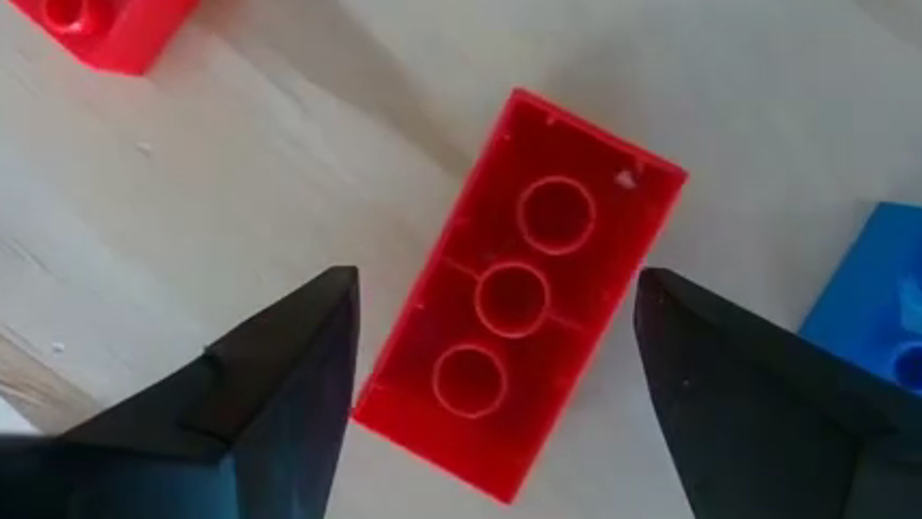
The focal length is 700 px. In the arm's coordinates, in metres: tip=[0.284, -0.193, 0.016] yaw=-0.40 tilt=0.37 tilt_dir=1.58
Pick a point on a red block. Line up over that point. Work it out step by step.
Red block: at (517, 294)
Going straight down, the gripper lands at: (512, 297)
Gap right in the image ≈ 0.001 m
Gap up in the image ≈ 0.000 m
Image right, in the arm's axes = (cos(yaw), sin(yaw)) = (cos(-0.40), sin(-0.40)) = (0.921, -0.389)
Image up, in the arm's axes = (-sin(yaw), cos(yaw)) = (0.389, 0.921)
Move = gap right * image right + gap up * image up = 0.001 * (0.921, -0.389) + 0.000 * (0.389, 0.921) = (0.001, 0.000) m
Goal = tip + move = (0.284, -0.193) + (0.001, 0.000) = (0.285, -0.193) m
Distance to move = sqrt(0.001^2 + 0.000^2) = 0.001 m
Lined up before the move (within 0.02 m)? 0.001 < 0.02, so yes
